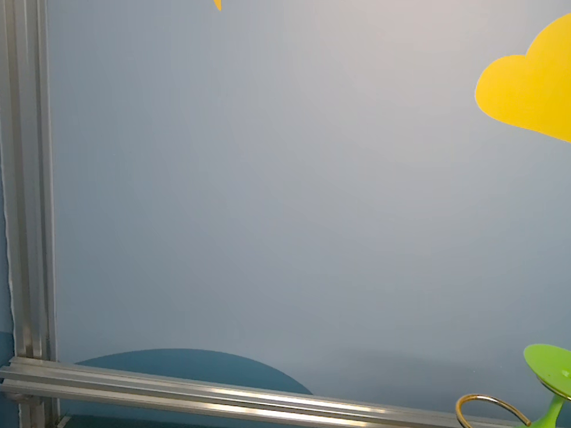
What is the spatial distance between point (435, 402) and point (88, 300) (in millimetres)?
513

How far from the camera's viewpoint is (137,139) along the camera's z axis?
1.608ft

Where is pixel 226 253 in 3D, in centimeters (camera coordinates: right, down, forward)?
(-7.1, 5.2, 51.7)

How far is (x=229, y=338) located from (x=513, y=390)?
1.485ft

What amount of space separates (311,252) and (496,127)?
0.274m

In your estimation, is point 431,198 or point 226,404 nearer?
point 431,198

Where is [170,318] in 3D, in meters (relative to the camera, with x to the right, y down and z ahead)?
(-0.148, 0.134, 0.542)

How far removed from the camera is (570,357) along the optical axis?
288mm

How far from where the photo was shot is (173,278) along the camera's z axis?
20.81 inches

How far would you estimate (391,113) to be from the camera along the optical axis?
1.528 ft

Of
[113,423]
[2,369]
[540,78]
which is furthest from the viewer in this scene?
[113,423]

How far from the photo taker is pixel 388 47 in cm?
45.0

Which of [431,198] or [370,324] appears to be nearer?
[431,198]

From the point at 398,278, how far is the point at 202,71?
33.2cm

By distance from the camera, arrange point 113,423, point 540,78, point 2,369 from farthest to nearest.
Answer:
point 113,423 > point 2,369 > point 540,78

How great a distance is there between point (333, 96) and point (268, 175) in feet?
0.377

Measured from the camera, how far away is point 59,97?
1.591 ft

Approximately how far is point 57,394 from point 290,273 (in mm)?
313

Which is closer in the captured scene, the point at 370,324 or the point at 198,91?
the point at 198,91

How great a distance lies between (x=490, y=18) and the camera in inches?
17.14

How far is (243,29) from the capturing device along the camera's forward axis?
17.99 inches

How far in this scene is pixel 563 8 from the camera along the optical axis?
0.428 m

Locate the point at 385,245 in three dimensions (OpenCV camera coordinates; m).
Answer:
(0.134, 0.041, 0.505)
